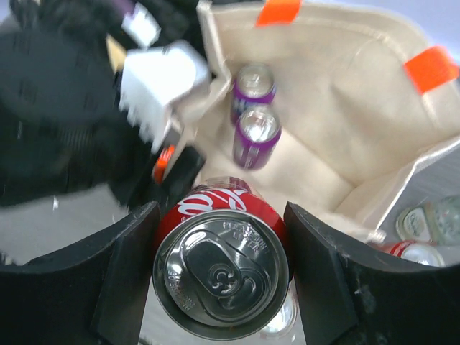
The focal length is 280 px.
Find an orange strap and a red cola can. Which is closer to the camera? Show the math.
Orange strap: pixel (432, 68), depth ≈ 25.5 cm
Red cola can: pixel (223, 269), depth ≈ 9.9 cm
Depths: 9.9 < 25.5
Closer to the camera: red cola can
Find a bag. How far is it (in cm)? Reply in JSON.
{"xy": [364, 122], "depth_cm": 36.7}
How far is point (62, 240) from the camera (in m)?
0.437
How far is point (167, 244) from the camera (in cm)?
10.4
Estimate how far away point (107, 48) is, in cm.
43.7
